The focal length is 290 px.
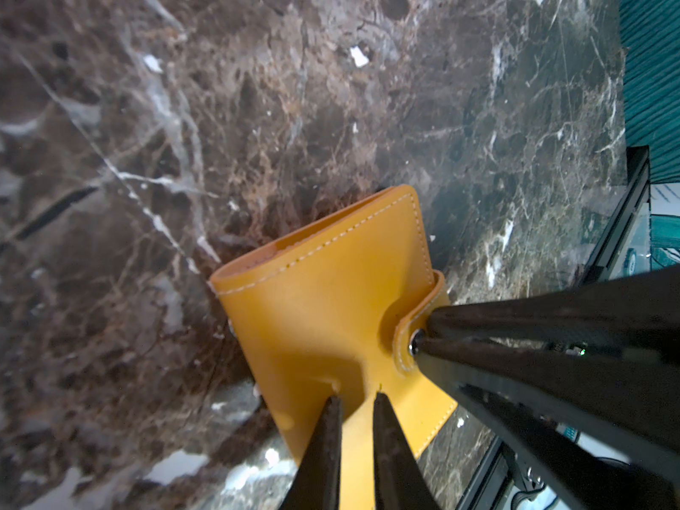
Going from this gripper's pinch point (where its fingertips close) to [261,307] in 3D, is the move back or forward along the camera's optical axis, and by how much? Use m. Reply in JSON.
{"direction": "back", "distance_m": 0.018}

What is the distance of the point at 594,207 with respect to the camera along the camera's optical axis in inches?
10.24

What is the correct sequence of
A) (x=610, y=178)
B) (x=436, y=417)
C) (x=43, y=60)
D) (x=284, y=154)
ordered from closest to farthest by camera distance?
(x=43, y=60), (x=284, y=154), (x=436, y=417), (x=610, y=178)

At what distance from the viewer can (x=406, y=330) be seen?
0.329 ft

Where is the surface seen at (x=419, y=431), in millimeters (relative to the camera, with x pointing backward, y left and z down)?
(-121, -34, 70)

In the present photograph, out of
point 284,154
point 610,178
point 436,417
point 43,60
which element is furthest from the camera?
point 610,178

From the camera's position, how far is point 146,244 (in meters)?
0.08

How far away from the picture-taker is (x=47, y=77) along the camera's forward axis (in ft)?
0.21

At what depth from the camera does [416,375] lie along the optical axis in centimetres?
11.4

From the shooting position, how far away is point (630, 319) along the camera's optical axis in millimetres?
64

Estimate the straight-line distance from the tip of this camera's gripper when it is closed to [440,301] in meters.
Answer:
0.05

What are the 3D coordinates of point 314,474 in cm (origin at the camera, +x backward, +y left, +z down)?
(-6.5, 0.5, 4.5)

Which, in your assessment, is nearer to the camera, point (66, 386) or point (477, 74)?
point (66, 386)

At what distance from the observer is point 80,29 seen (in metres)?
0.07

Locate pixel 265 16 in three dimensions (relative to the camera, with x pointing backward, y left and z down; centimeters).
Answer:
(-8.5, 2.2, -6.7)

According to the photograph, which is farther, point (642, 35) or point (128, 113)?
point (642, 35)

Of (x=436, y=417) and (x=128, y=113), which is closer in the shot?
(x=128, y=113)

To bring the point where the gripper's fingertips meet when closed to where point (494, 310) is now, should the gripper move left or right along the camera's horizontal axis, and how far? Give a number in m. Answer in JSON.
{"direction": "right", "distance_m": 0.044}

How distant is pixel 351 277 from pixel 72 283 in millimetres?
69

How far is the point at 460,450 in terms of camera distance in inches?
6.80

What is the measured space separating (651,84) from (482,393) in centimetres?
44.8

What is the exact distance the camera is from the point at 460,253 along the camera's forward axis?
152mm

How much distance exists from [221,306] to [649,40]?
0.49m

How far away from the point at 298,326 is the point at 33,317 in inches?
2.32

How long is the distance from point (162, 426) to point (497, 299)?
178 millimetres

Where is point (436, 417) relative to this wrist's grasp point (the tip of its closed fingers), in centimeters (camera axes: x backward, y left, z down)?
(-3.2, -3.9, 1.9)

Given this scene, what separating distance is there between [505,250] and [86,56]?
7.89 inches
